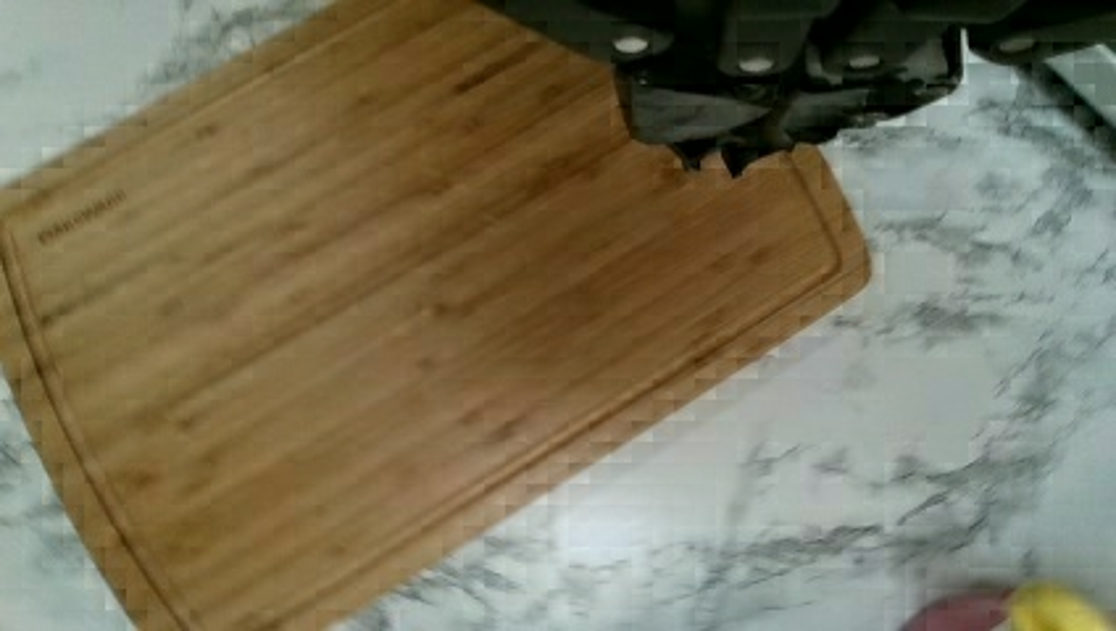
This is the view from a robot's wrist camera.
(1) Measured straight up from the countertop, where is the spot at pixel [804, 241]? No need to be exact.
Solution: 0.02 m
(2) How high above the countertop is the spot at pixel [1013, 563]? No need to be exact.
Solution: 0.00 m
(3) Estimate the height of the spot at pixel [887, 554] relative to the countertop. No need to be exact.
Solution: 0.00 m
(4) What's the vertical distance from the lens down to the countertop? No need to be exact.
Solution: 0.43 m
